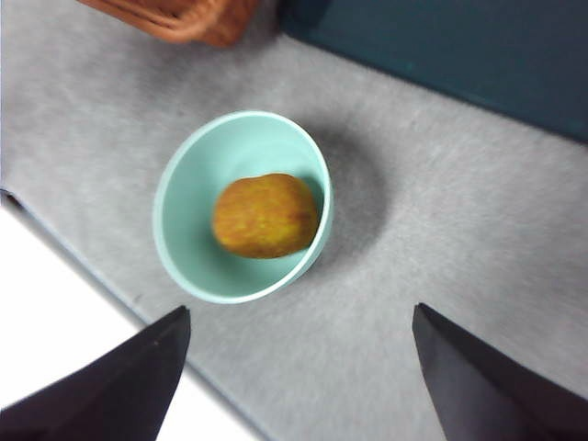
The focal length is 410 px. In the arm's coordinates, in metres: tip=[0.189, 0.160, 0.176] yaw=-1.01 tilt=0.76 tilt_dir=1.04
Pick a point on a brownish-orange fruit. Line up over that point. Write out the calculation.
Brownish-orange fruit: at (264, 218)
Going straight down, the gripper lands at: (399, 332)
Offset right in the image: about -0.069 m
Offset up in the image: about 0.067 m
Image right, in the arm's axes = (cos(yaw), sin(yaw)) = (cos(-1.01), sin(-1.01)) = (0.532, -0.847)
Image up, in the arm's axes = (-sin(yaw), cos(yaw)) = (0.847, 0.532)
Move = offset right * image right + offset up * image up = -0.069 * (0.532, -0.847) + 0.067 * (0.847, 0.532) = (0.020, 0.094) m
Goal = tip + move = (0.189, 0.160) + (0.020, 0.094) = (0.209, 0.254) m
Distance to move = sqrt(0.020^2 + 0.094^2) = 0.096 m
Lined up before the move (within 0.02 m)? 0.096 >= 0.02, so no
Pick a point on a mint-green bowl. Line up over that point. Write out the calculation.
Mint-green bowl: at (252, 142)
Going straight down, the gripper lands at: (399, 332)
Offset right in the image: about -0.087 m
Offset up in the image: about 0.128 m
Image right, in the arm's axes = (cos(yaw), sin(yaw)) = (cos(-1.01), sin(-1.01)) = (0.532, -0.847)
Image up, in the arm's axes = (-sin(yaw), cos(yaw)) = (0.847, 0.532)
Move = offset right * image right + offset up * image up = -0.087 * (0.532, -0.847) + 0.128 * (0.847, 0.532) = (0.062, 0.142) m
Goal = tip + move = (0.189, 0.160) + (0.062, 0.142) = (0.251, 0.302) m
Distance to move = sqrt(0.062^2 + 0.142^2) = 0.155 m
Lined up before the move (within 0.02 m)? 0.155 >= 0.02, so no
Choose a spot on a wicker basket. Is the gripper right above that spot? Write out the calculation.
Wicker basket: at (213, 22)
Going straight down, the gripper lands at: (399, 332)
Offset right in the image: about -0.106 m
Offset up in the image: about 0.212 m
Image right, in the arm's axes = (cos(yaw), sin(yaw)) = (cos(-1.01), sin(-1.01)) = (0.532, -0.847)
Image up, in the arm's axes = (-sin(yaw), cos(yaw)) = (0.847, 0.532)
Move = offset right * image right + offset up * image up = -0.106 * (0.532, -0.847) + 0.212 * (0.847, 0.532) = (0.123, 0.203) m
Goal = tip + move = (0.189, 0.160) + (0.123, 0.203) = (0.312, 0.363) m
Distance to move = sqrt(0.123^2 + 0.203^2) = 0.237 m
Lined up (within 0.02 m)? 0.237 >= 0.02, so no
